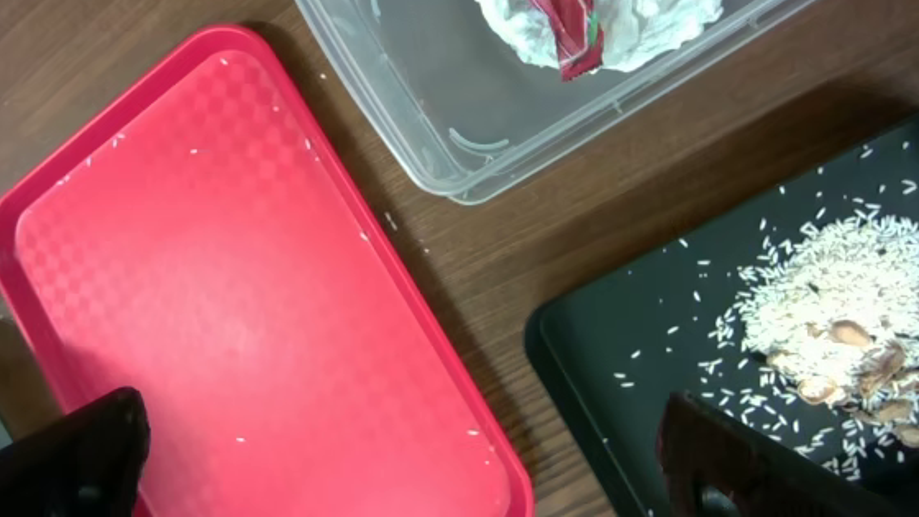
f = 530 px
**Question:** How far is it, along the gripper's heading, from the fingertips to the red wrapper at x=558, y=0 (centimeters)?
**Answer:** 24.4 centimeters or so.

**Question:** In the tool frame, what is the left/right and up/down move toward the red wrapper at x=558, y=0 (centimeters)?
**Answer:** The sideways and vertical offset from the gripper's axis to the red wrapper at x=558, y=0 is 8.4 centimeters right and 6.0 centimeters up.

